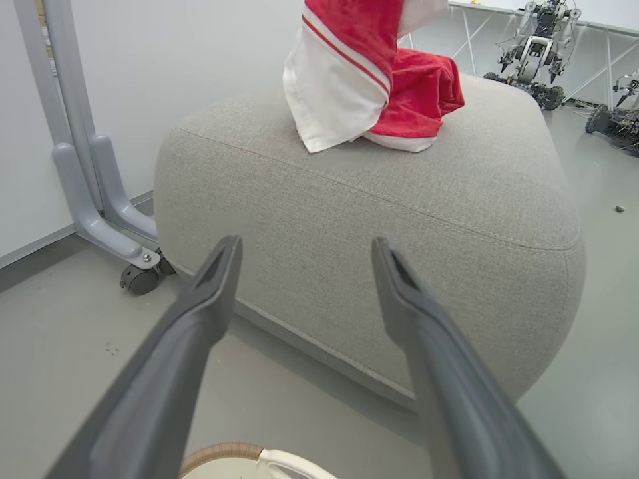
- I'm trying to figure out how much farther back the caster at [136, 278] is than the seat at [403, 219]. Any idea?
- Depth-wise, the caster at [136, 278] exceeds the seat at [403, 219] by 9 in.
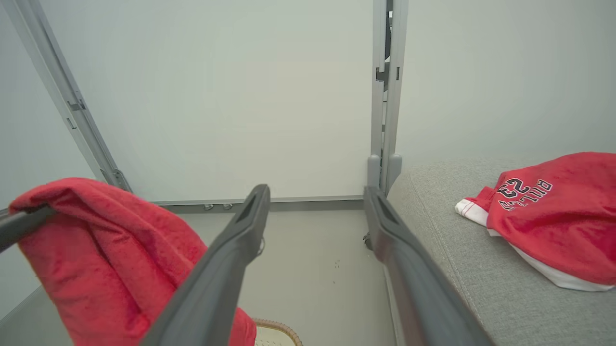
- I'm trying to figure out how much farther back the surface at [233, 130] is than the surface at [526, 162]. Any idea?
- Depth-wise, the surface at [233, 130] exceeds the surface at [526, 162] by 15 in.
